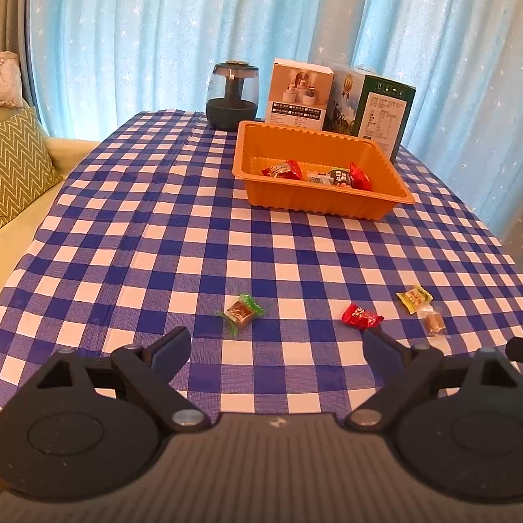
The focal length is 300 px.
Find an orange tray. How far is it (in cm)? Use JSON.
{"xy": [383, 200], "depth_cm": 43.0}
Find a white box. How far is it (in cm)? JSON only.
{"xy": [300, 96], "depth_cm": 60.4}
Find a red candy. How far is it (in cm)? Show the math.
Position in the image: (361, 316)
Edge pixels: (344, 311), (377, 326)
Apparent span = √((377 − 344)² + (326 − 311)²) = 36 px
True span ≈ 3.8 cm
Depth = focal length × true span / apparent span = 300 × 3.8 / 36 = 31.7 cm
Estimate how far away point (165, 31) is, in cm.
76.0
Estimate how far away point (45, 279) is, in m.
0.276
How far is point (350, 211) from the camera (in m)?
0.454
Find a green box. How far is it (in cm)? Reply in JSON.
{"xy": [371, 108], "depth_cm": 55.0}
